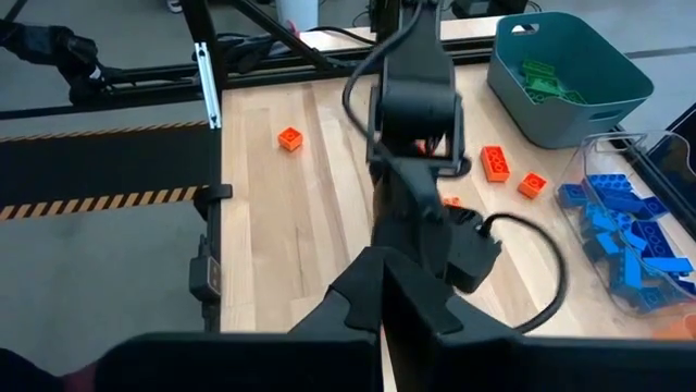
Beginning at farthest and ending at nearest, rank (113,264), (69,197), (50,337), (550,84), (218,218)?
(69,197) → (113,264) → (50,337) → (550,84) → (218,218)

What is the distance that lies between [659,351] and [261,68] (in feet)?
2.61

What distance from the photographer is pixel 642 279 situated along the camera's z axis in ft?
1.52

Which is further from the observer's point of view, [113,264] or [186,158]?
[186,158]

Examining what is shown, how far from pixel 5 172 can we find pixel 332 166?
1.88 m

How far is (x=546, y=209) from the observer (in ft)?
1.87

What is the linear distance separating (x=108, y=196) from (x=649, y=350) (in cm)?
189.0

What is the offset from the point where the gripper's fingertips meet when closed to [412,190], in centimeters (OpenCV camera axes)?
(3.4, -2.4, 14.0)

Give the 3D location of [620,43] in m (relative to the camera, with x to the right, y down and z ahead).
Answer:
(1.794, -1.027, 2.315)

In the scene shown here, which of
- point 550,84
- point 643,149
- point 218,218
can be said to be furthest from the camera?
point 550,84

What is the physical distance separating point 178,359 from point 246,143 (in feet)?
2.08

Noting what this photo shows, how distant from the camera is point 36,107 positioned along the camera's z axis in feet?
6.21

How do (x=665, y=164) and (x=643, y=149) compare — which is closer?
(x=665, y=164)

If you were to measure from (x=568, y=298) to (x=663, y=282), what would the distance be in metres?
0.12

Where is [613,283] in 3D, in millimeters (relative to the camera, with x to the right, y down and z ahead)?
(368, 119, 486)

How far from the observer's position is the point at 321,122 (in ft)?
2.20

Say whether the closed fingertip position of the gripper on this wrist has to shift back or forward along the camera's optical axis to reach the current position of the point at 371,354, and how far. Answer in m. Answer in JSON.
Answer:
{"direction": "back", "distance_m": 0.074}

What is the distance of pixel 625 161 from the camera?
631 millimetres

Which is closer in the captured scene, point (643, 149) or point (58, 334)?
point (643, 149)

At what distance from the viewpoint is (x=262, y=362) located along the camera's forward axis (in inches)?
1.37

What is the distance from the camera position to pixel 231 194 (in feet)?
1.86

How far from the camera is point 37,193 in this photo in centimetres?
156.7

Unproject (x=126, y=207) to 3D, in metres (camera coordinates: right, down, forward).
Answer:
(-0.978, 0.041, 1.538)

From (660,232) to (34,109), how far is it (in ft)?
8.55

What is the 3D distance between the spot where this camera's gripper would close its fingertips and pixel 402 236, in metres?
0.15

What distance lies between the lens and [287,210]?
21.93 inches

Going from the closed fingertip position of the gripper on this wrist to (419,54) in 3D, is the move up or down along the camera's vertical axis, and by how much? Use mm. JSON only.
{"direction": "up", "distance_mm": 142}
